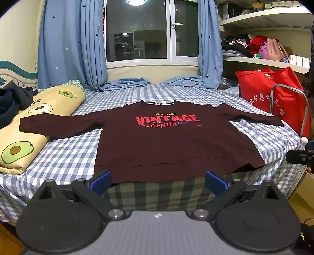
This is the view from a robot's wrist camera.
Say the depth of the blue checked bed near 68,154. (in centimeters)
42.2 centimeters
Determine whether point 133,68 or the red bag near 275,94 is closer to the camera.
the red bag near 275,94
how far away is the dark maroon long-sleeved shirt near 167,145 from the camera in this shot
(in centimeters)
45.1 centimeters
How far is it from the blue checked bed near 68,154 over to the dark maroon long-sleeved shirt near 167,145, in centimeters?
33.4 centimeters
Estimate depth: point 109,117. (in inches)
25.8 inches
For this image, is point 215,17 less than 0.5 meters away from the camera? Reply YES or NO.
NO
